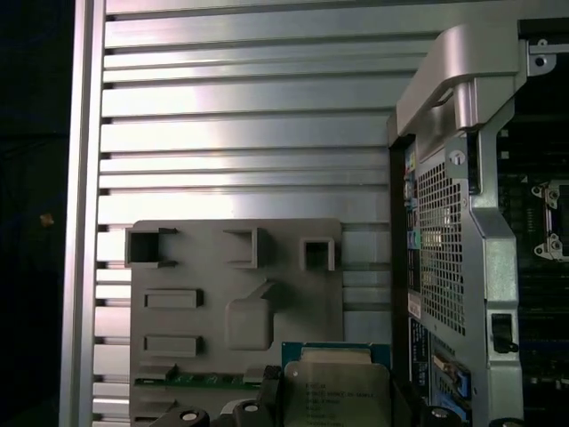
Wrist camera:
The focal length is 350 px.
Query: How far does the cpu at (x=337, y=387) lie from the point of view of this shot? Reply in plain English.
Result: Approximately 126mm.
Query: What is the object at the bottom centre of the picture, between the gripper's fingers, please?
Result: A computer processor (CPU)
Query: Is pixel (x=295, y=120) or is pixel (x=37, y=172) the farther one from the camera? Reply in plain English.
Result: It's pixel (x=37, y=172).
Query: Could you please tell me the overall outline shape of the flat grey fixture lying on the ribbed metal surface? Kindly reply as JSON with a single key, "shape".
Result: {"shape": "rectangular"}
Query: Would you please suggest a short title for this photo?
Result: Robotic computer assembly workstation
